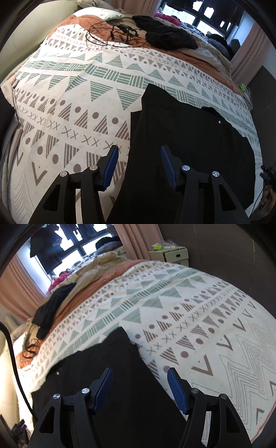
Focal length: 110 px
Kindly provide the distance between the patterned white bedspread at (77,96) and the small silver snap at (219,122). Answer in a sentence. The patterned white bedspread at (77,96) and the small silver snap at (219,122) are 42.3 centimeters apart.
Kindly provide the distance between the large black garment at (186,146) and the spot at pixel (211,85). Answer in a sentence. The large black garment at (186,146) and the spot at pixel (211,85) are 49.8 centimeters apart.
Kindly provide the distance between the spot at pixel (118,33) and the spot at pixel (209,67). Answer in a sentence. The spot at pixel (118,33) and the spot at pixel (209,67) are 68.8 centimeters apart.
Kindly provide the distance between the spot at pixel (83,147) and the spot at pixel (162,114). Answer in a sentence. The spot at pixel (83,147) and the spot at pixel (162,114) are 17.7 centimeters apart.
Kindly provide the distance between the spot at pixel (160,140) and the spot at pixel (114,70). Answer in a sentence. The spot at pixel (160,140) and the spot at pixel (114,70) are 27.0 centimeters apart.
